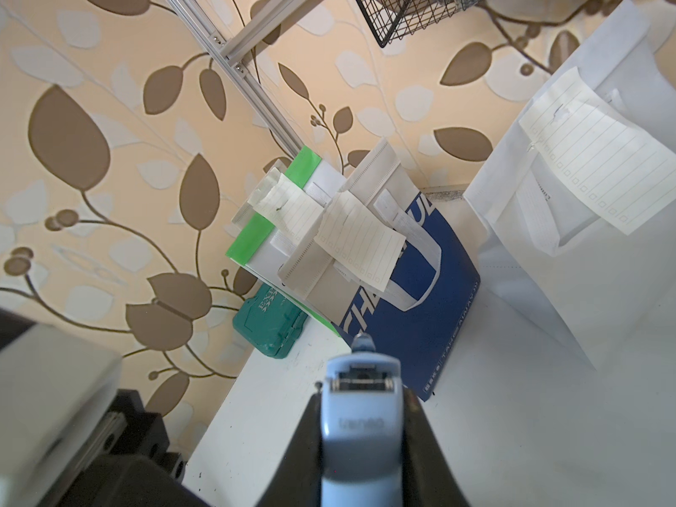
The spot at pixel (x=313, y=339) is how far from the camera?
About 587 millimeters.
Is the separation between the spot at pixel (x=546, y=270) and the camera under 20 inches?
Yes.
